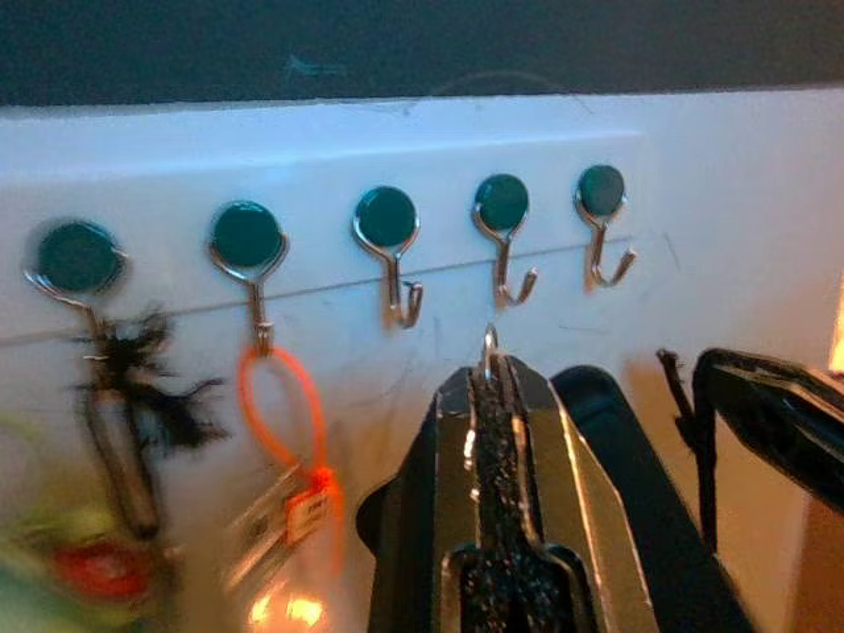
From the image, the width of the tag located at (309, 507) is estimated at 0.012 m.
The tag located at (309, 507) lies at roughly 0.172 m from the camera.
